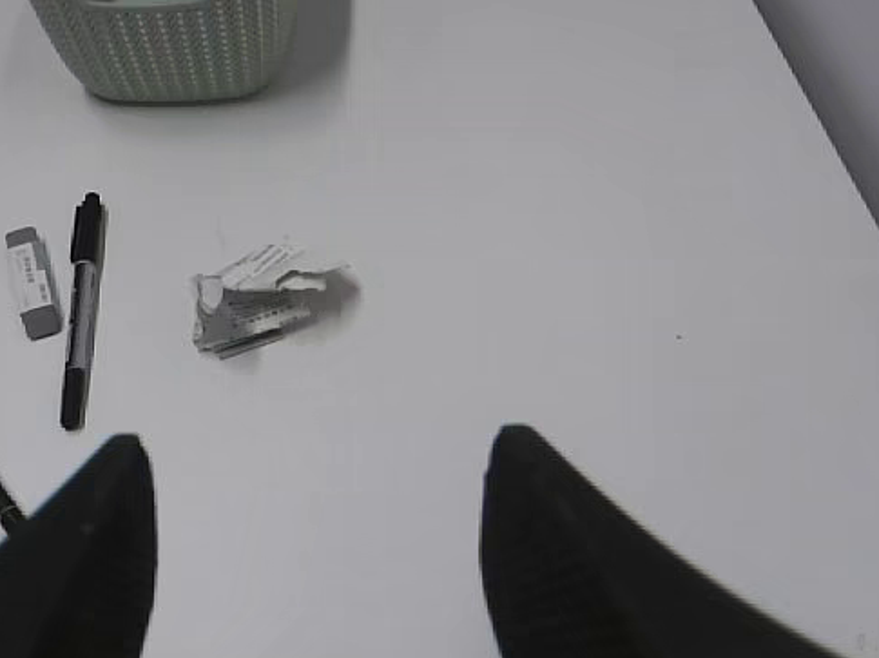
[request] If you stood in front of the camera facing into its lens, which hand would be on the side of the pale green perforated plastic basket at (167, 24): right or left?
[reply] right
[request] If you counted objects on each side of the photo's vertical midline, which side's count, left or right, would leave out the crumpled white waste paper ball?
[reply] right
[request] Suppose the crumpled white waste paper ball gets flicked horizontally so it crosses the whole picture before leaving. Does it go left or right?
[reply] right
